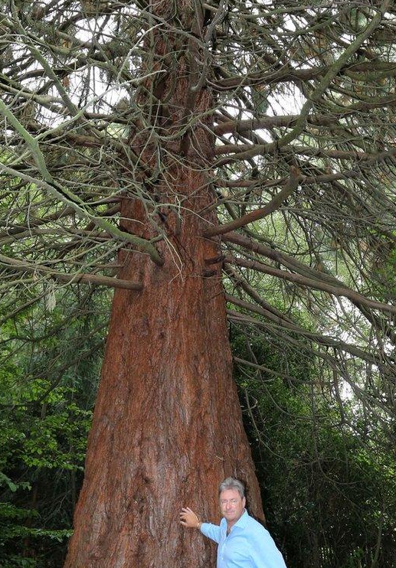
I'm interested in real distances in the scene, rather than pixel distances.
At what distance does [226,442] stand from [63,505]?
548cm

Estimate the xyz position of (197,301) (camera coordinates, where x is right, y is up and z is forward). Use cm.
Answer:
(0, -12, 510)

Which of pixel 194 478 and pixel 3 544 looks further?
pixel 3 544

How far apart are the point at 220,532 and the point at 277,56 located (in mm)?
3097

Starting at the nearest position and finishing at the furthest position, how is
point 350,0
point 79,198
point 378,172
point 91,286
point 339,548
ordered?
point 79,198, point 350,0, point 378,172, point 91,286, point 339,548

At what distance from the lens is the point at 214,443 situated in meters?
4.75

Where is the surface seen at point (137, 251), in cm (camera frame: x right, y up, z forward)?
(-43, 24, 519)

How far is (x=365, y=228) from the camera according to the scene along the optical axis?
534 centimetres

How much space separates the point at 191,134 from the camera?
5240 mm

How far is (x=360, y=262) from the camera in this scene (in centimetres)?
588

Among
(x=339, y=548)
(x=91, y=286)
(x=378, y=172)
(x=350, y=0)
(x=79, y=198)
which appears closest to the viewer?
(x=79, y=198)

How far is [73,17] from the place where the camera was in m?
5.54

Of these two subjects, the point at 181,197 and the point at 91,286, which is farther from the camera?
the point at 91,286

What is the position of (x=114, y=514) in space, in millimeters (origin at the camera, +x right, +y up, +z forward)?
(-516, -1426, 4579)

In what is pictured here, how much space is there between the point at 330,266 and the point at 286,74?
4732 millimetres

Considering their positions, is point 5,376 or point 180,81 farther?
point 5,376

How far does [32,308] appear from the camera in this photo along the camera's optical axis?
7.20 metres

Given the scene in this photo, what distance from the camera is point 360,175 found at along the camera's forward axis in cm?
478

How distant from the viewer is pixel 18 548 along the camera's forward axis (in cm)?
929

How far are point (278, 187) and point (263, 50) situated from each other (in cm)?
106

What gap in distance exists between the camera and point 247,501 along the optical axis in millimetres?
4762

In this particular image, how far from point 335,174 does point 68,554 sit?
118 inches

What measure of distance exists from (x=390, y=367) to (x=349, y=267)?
4.47 feet
